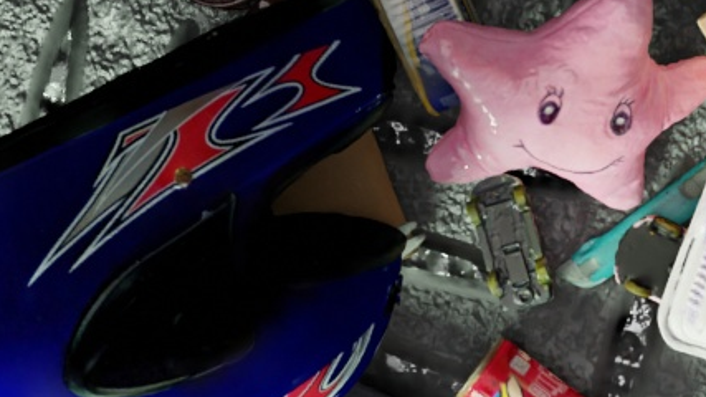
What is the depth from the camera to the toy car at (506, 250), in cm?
101.5
